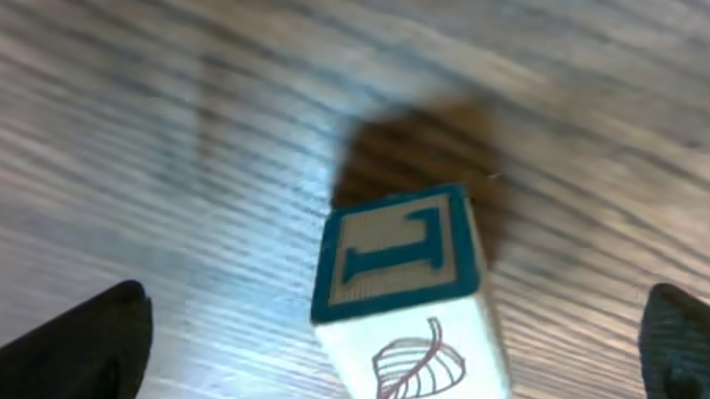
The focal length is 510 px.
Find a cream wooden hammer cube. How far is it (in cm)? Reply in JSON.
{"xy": [402, 318], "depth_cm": 8.4}
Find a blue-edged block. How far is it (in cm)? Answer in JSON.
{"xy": [402, 261], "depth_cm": 9.2}
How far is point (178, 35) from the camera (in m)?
0.092
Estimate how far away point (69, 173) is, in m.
0.108
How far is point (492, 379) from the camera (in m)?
0.091
